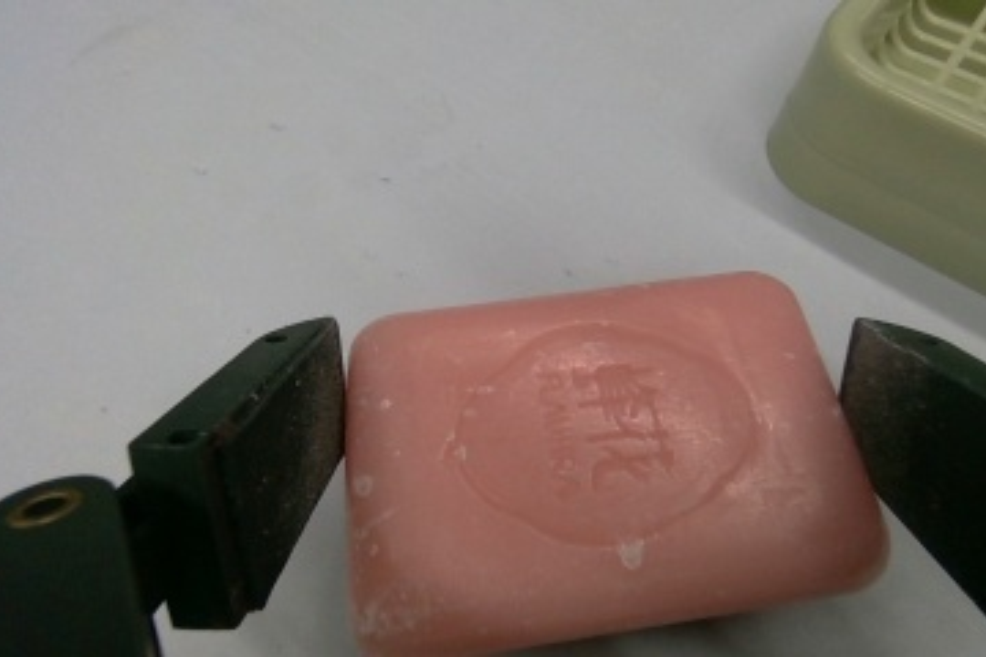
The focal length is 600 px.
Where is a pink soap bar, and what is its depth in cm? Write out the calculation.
Position in the image: (609, 485)
Endpoints: (349, 495), (846, 434)
Apparent span = sqrt((846 - 349)**2 + (495 - 434)**2) = 501 px
Physical span ~ 6.5 cm
Depth = focal length * physical span / apparent span = 600 * 6.5 / 501 = 7.8 cm
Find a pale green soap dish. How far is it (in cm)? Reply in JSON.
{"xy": [946, 135], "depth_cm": 11.5}
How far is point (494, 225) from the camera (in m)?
0.14
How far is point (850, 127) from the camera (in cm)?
12.6
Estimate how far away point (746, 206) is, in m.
0.14
